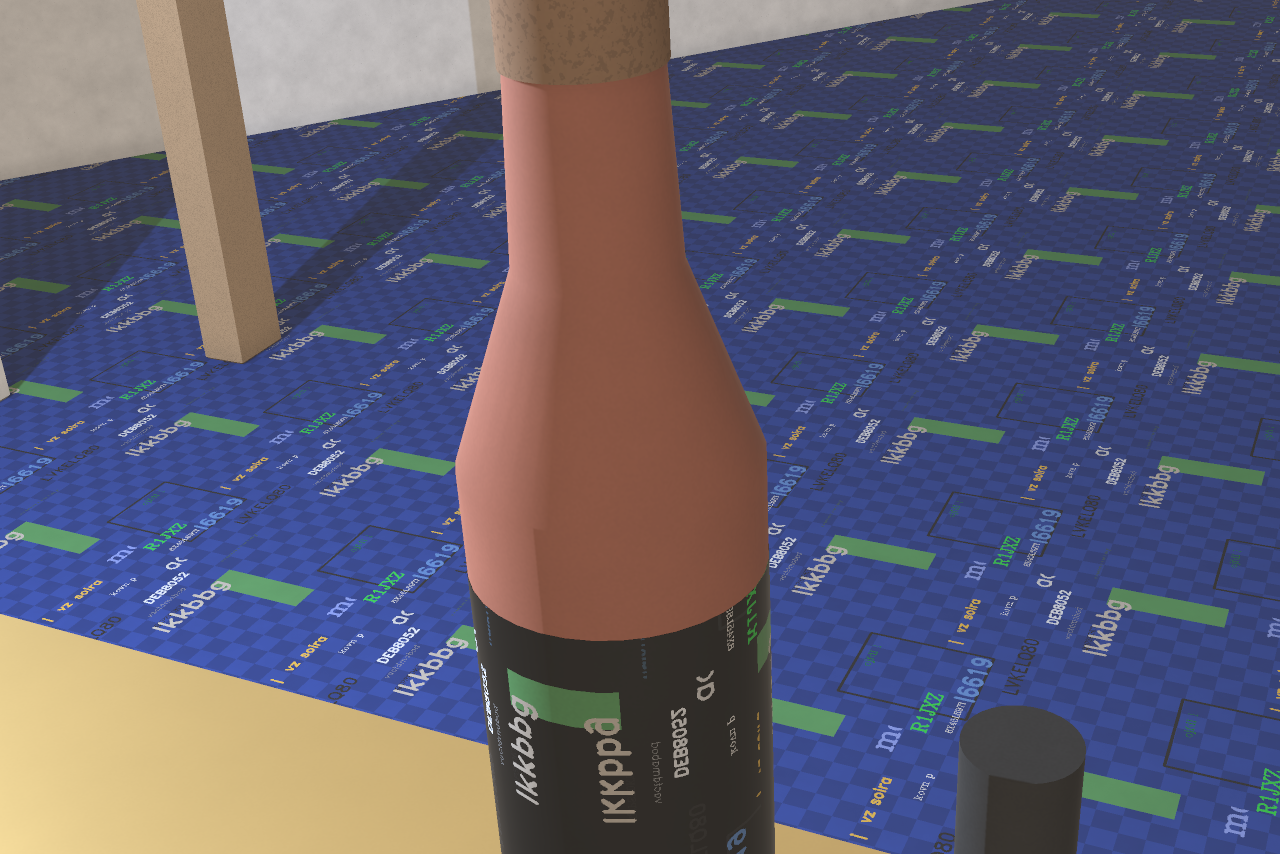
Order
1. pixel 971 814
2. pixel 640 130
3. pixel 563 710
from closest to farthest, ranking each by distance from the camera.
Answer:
pixel 640 130 → pixel 563 710 → pixel 971 814

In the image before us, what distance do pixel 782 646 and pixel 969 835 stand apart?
4.336ft

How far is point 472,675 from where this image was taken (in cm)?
165.9

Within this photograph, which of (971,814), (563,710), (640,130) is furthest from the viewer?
(971,814)

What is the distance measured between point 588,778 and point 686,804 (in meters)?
0.020

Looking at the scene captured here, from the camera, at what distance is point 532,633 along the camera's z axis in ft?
0.981

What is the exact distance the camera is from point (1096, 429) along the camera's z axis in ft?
6.744

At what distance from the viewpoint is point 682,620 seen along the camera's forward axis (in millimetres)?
296

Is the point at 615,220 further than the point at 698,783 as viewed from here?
No

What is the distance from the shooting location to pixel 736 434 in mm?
295

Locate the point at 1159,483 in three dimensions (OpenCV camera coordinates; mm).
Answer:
(621, 67, 1927)

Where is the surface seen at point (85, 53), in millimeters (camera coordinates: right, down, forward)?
(-1101, -741, 3203)

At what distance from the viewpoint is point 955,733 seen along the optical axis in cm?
153.4

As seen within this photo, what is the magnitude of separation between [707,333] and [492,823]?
18.6cm

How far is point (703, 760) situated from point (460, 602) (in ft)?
4.885

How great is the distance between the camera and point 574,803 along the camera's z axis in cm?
31.4

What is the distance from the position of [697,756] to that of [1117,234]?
2488 millimetres

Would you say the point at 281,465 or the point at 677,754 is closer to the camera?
the point at 677,754

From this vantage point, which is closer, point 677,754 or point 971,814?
point 677,754

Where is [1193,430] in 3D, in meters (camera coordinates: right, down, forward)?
(0.700, 0.004, 2.039)

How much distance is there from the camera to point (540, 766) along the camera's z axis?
1.031 ft

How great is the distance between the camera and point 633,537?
28.5 centimetres
